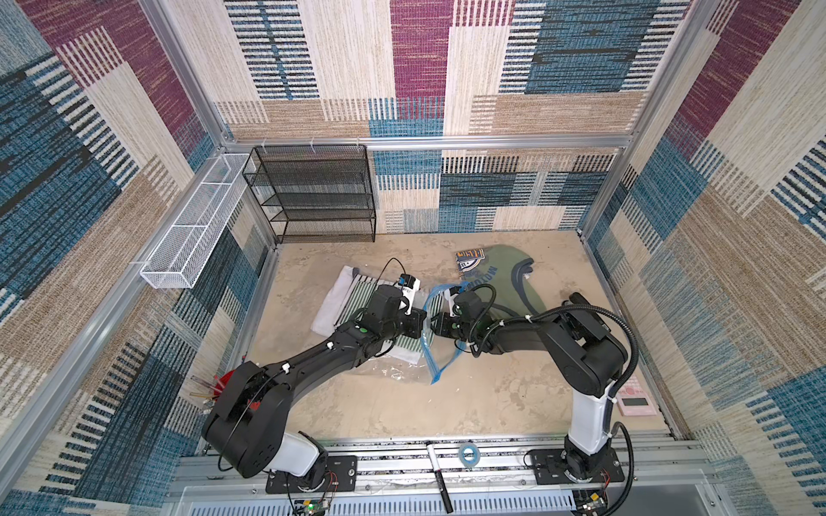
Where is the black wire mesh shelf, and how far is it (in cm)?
(303, 191), 111.6 cm
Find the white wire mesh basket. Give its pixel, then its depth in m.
(181, 254), 0.725 m
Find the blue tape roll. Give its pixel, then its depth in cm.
(463, 447), 77.6 cm
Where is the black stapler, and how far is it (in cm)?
(575, 300), 98.4 cm
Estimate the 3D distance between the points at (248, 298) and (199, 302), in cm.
25.8
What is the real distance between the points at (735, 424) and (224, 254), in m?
1.33
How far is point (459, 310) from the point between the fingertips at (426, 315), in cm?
10.3
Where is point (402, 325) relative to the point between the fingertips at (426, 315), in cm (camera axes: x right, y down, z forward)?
-5.6, 0.6, -11.9
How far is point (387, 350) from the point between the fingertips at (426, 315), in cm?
14.6
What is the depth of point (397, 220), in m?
1.22
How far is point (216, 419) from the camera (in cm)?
44.9
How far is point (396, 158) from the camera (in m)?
1.03
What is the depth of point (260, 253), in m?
1.19
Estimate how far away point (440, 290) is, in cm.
89.4
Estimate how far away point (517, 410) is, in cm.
84.2
